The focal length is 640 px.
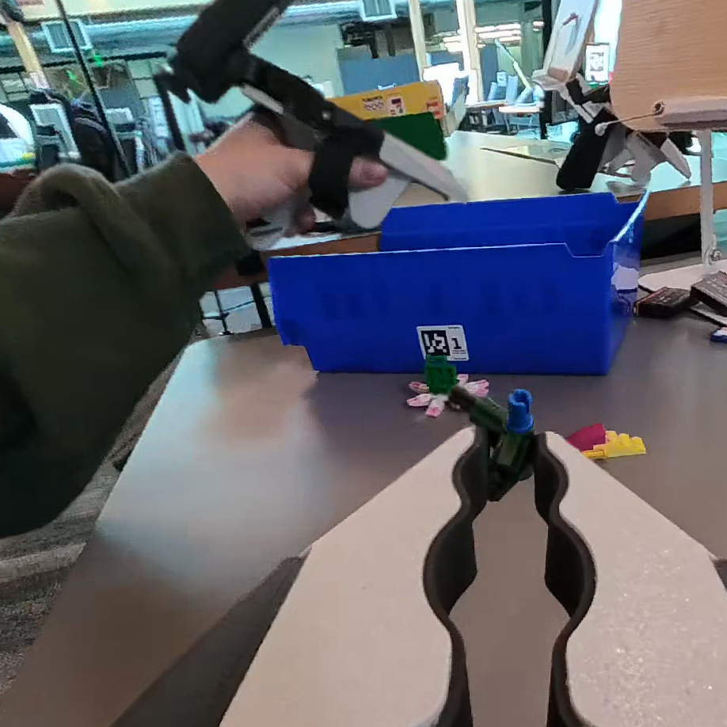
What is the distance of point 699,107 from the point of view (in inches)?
22.12

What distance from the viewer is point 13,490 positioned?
413 millimetres

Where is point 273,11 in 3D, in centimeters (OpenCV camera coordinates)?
(-4.5, -20.4, 46.1)

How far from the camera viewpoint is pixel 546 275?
1.512 feet

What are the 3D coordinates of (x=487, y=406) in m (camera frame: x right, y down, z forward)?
(0.028, 0.010, 0.142)

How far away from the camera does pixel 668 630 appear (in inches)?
2.79

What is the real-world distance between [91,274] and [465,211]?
1.275 ft

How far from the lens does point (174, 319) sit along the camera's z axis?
43.4 centimetres

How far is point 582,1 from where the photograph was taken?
38.85 inches

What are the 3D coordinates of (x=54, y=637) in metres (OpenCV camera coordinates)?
(-0.144, 0.134, 0.326)

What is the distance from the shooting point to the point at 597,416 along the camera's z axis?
1.371ft

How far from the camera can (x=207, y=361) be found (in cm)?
69.7

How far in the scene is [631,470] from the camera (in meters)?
0.346
